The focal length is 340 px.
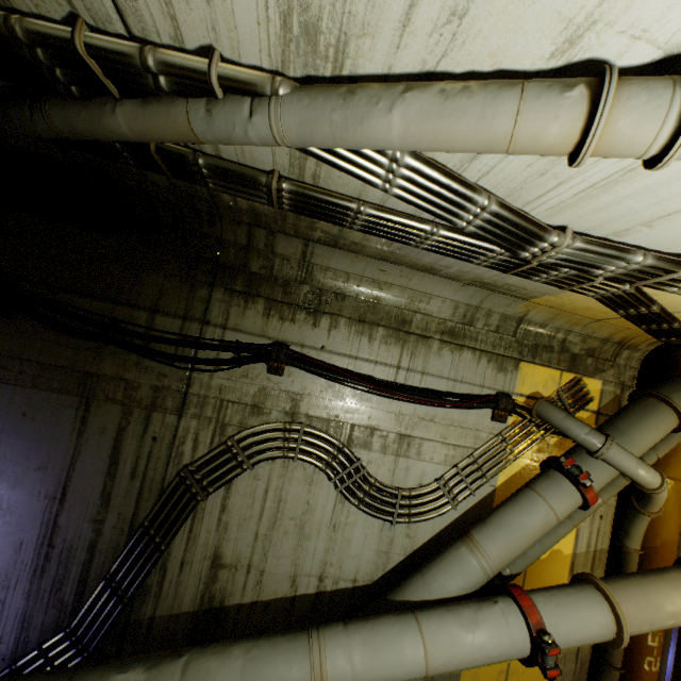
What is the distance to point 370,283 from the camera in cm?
429

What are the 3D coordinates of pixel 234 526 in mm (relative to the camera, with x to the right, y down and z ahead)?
(-1247, 2188, 4012)

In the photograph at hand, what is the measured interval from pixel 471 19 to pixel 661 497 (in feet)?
17.6

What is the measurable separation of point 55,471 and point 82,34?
410 cm

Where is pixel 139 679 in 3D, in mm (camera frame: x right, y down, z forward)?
(-1660, 2805, 2818)

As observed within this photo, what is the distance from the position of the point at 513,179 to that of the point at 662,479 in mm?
4172

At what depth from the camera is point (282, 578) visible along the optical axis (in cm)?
408

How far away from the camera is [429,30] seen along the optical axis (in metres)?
1.25

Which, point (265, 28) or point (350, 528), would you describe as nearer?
point (265, 28)

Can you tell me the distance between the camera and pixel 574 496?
3.90 m

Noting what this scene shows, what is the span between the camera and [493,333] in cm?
460

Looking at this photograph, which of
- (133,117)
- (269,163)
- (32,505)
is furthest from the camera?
(32,505)

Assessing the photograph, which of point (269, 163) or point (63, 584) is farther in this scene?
point (63, 584)

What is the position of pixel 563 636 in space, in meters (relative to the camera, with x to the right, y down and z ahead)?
(2.16, 2.87, 3.29)

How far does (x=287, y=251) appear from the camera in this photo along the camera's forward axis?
405 centimetres

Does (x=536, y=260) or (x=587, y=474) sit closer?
(x=536, y=260)

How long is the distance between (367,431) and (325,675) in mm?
2257

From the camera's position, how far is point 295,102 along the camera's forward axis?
1507 millimetres

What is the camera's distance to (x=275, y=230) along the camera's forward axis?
3.74 meters

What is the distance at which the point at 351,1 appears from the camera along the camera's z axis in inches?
47.5

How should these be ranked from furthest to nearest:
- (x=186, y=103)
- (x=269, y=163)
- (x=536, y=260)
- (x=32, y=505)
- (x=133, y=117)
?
1. (x=32, y=505)
2. (x=536, y=260)
3. (x=269, y=163)
4. (x=133, y=117)
5. (x=186, y=103)

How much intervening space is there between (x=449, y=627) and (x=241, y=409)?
304cm

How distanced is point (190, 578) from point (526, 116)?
5.06m
